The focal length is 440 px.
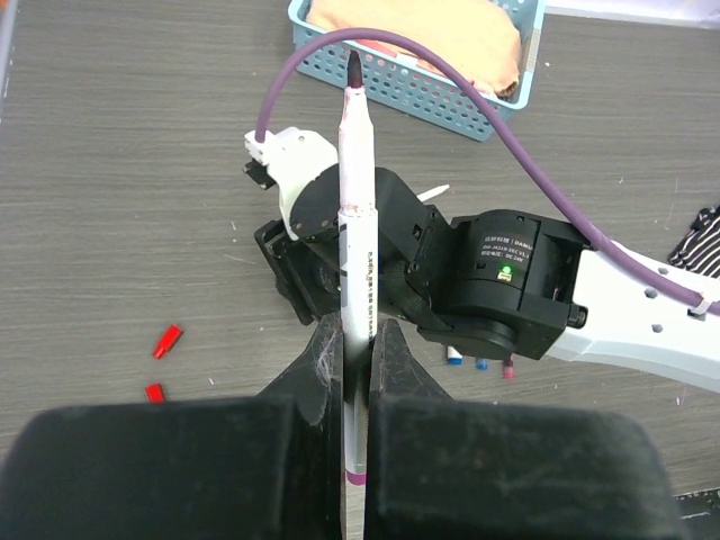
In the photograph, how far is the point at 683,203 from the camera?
24.45 inches

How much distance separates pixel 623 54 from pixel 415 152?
433 mm

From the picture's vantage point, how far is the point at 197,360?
1.409 ft

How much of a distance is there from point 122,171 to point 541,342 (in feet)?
1.499

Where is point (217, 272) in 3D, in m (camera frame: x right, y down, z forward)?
(-0.150, 0.001, 0.462)

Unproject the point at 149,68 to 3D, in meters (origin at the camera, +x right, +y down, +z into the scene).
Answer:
(-0.256, -0.247, 0.529)

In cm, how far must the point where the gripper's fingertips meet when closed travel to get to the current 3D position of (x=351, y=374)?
2.8

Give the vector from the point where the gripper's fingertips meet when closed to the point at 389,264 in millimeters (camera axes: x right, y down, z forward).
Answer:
(19, -21, 105)

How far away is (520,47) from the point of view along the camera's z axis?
57.0 cm

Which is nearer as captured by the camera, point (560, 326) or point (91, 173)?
point (560, 326)

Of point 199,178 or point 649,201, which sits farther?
point 649,201

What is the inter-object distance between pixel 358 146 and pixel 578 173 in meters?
0.596

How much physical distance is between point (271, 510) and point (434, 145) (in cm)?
57.6

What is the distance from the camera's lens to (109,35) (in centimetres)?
53.4

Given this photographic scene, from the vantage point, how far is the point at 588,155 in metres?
0.616

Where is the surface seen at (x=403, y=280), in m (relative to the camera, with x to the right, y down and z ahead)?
(0.025, 0.005, 0.257)

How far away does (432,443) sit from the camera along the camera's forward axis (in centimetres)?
3.4

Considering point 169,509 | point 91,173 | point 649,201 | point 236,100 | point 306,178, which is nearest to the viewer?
point 169,509

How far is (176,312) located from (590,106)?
63.5 centimetres

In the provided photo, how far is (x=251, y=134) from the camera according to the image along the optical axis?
1.081 feet

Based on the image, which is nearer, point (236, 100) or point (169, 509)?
point (169, 509)

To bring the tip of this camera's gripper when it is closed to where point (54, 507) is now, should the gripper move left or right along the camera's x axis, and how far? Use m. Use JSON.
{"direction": "left", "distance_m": 0.019}

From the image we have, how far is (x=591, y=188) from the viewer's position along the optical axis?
0.597 meters

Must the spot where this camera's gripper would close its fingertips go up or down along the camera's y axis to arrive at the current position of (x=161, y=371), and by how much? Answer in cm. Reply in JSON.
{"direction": "down", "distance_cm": 7.9}

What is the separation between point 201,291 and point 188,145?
0.581ft

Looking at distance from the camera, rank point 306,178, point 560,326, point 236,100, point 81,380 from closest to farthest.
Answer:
point 560,326 < point 306,178 < point 81,380 < point 236,100

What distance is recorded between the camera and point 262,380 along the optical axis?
17.13 inches
